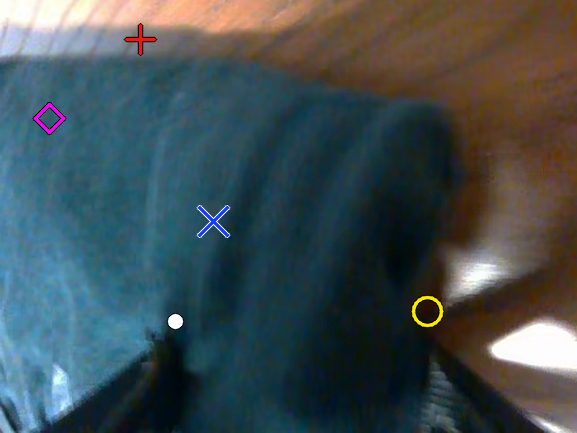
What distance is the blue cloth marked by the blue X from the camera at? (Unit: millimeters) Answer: Around 83 millimeters
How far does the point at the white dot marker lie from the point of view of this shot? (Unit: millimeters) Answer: Around 88 millimeters
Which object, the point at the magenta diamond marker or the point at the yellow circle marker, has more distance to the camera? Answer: The point at the magenta diamond marker
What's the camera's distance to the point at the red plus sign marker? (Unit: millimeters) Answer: Around 110 millimeters
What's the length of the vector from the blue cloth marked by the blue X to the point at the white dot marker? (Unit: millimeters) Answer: Around 23 millimeters
